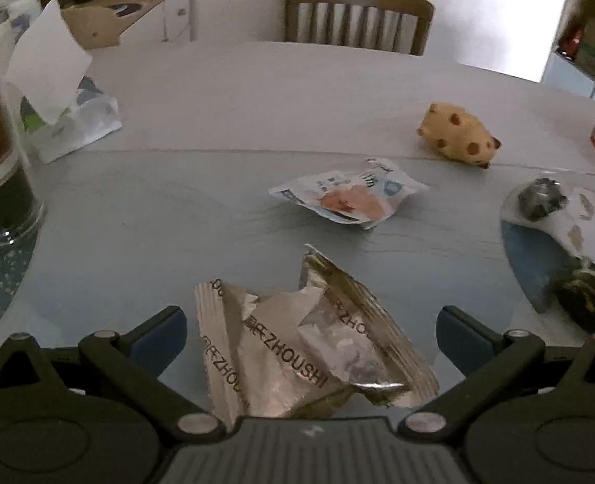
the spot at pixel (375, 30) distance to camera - 43 in
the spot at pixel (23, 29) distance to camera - 16 in
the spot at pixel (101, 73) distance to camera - 18 in
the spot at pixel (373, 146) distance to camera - 14 in
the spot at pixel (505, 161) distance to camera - 14 in
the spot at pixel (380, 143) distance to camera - 14 in
